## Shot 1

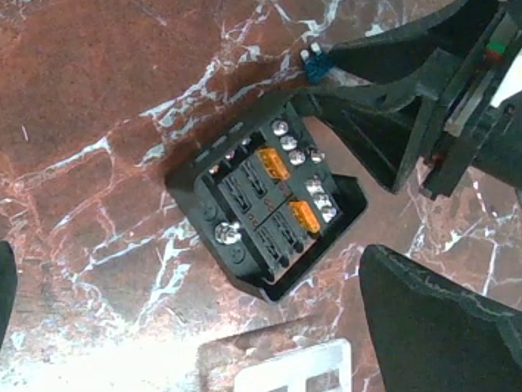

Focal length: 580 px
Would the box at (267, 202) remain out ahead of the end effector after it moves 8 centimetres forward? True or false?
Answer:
True
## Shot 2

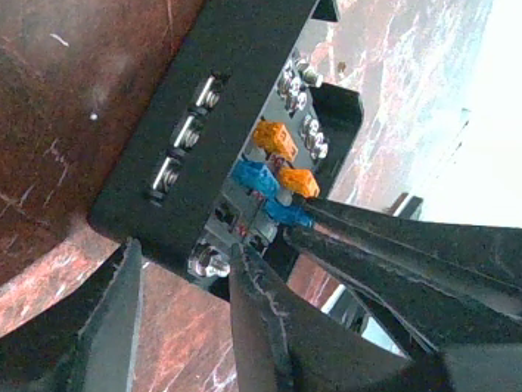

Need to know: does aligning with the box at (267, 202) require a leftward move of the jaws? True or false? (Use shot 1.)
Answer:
False
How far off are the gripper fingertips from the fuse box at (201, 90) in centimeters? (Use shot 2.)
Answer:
4.3 centimetres
